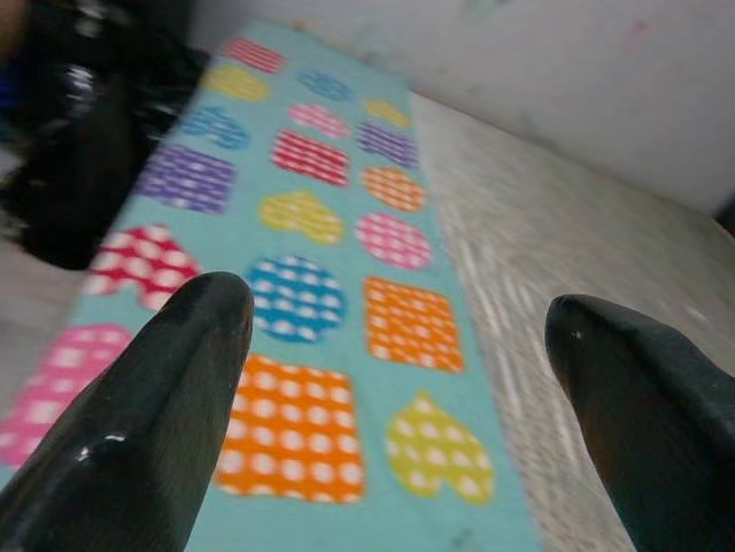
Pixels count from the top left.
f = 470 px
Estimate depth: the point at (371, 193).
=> 31.3 inches
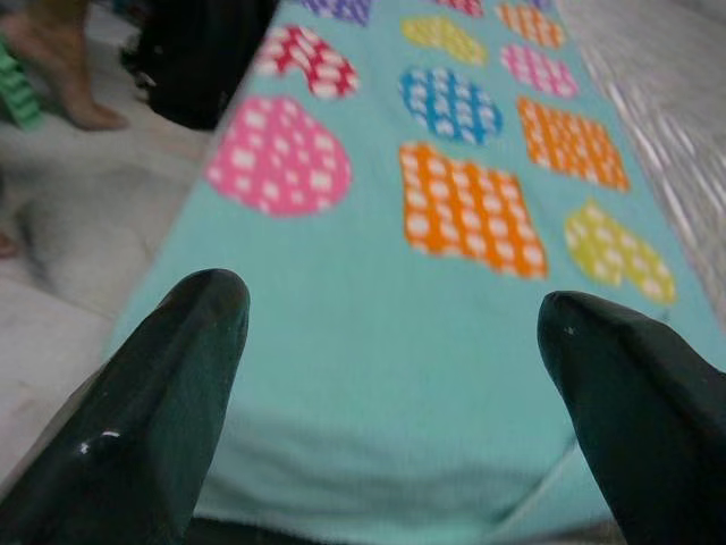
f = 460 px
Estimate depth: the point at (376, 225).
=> 14.3 inches
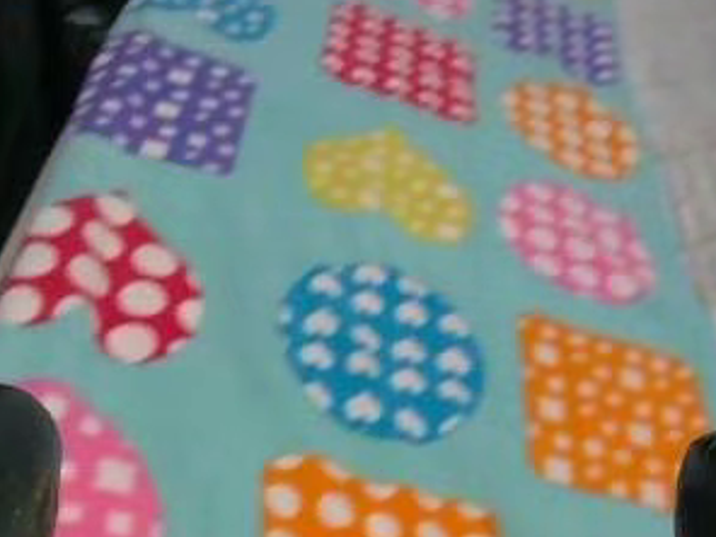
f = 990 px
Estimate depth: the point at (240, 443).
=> 18.9 inches
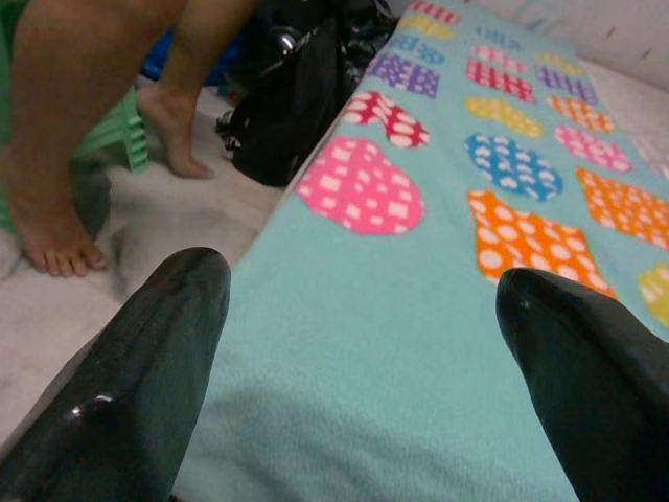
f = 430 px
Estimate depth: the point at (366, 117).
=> 18.5 inches
